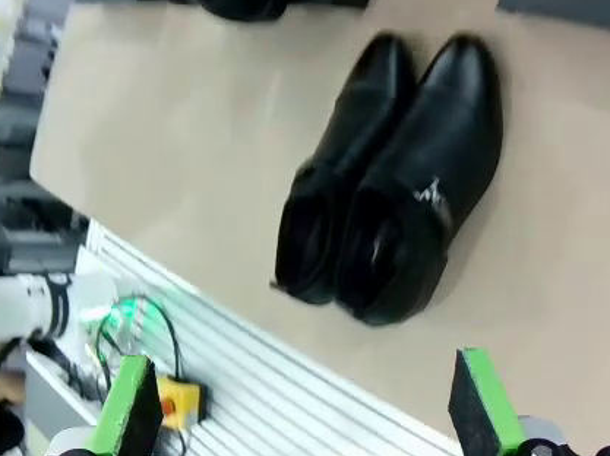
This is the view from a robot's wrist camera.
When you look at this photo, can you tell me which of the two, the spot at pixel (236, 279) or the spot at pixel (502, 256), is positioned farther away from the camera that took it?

The spot at pixel (236, 279).

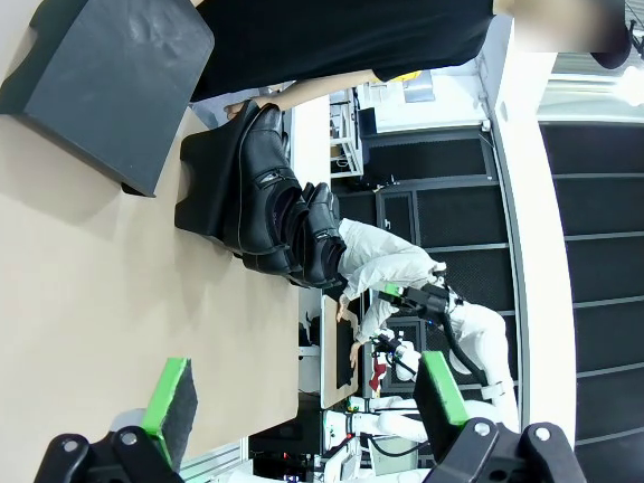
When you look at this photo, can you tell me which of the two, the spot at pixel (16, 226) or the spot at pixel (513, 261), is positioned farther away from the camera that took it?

The spot at pixel (513, 261).

